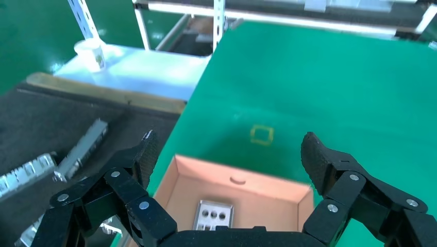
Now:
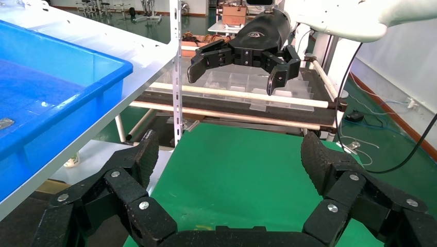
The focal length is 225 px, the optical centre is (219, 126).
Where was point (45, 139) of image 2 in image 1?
out of view
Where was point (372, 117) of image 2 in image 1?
out of view
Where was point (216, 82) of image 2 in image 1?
out of view
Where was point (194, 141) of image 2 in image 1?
[238, 40]
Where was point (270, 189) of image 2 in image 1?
[343, 92]
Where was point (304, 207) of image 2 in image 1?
[391, 113]
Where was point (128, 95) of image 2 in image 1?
out of view
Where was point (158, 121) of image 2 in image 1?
[187, 39]
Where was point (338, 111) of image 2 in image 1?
[430, 8]
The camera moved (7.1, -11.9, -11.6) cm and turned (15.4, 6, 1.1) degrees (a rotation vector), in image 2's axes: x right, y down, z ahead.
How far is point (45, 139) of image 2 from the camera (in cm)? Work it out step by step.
In image 1: out of view, so can't triangulate
Estimated depth: about 25.6 cm
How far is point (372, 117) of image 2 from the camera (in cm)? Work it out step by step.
In image 1: out of view, so can't triangulate
Estimated depth: about 267.2 cm
